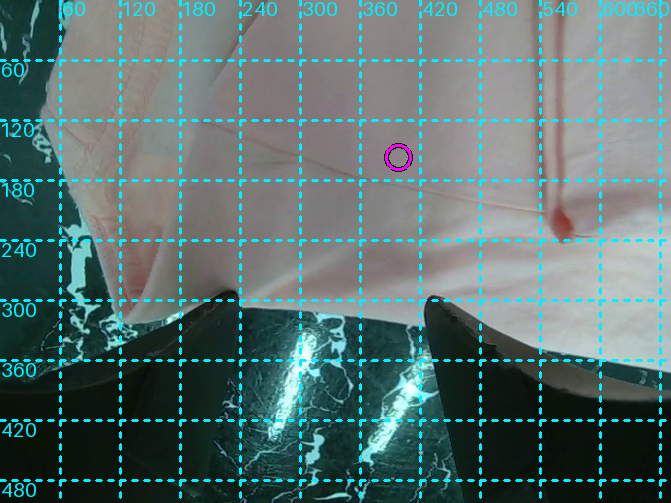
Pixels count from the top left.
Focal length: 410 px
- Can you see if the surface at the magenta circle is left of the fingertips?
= No.
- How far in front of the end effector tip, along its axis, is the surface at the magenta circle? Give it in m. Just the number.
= 0.041
